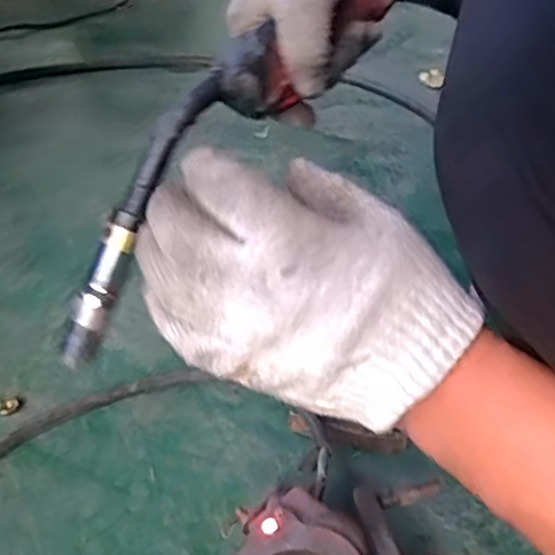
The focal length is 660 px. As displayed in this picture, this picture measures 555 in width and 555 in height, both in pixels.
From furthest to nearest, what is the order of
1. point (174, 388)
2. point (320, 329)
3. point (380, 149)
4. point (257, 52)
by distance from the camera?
1. point (380, 149)
2. point (174, 388)
3. point (257, 52)
4. point (320, 329)

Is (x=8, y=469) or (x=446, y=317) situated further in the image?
(x=8, y=469)

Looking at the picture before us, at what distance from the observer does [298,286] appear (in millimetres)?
278

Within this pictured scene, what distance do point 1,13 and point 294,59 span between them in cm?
141.3

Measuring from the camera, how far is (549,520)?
259 millimetres

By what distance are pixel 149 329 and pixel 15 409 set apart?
13.9cm

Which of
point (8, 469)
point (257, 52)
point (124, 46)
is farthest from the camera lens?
point (124, 46)

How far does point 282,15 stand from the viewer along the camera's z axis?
42.5cm

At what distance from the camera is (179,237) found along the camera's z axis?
0.963 feet

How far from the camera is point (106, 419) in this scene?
22.42 inches

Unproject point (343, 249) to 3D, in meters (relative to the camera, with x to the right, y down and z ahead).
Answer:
(0.029, -0.012, 0.283)

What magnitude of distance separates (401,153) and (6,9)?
42.65 inches

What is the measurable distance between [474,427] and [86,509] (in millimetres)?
335

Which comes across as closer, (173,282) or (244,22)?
(173,282)

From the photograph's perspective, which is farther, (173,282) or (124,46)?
(124,46)

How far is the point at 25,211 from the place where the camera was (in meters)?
0.861

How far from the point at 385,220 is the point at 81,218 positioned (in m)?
0.624

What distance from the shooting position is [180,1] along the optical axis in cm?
189.7

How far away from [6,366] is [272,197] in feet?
1.424

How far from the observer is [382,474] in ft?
1.710

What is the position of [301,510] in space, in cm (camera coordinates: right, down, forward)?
(1.4, 13.7, 38.4)

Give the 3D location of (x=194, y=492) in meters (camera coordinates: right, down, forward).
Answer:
(-0.063, 0.166, 0.511)

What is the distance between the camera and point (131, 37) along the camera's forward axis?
4.983ft
